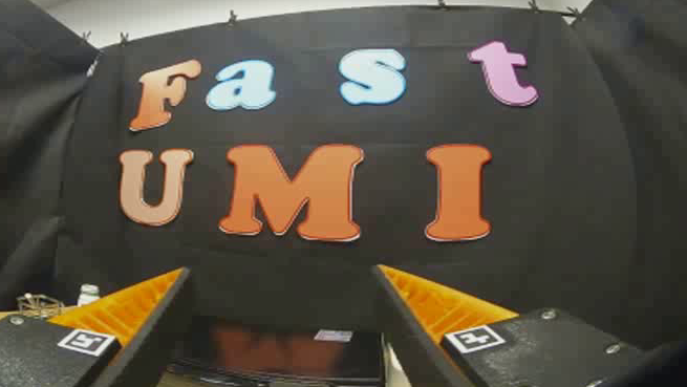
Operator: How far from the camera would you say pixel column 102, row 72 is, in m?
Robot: 0.979 m.
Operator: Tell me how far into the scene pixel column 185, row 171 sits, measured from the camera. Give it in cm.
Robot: 88.6 cm.
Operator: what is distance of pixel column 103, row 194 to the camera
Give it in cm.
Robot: 90.8 cm.
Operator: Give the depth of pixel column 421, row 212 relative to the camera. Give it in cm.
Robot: 80.4 cm.
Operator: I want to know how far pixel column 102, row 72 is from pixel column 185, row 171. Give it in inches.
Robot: 26.1 in.
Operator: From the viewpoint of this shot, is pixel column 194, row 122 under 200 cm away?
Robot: Yes.
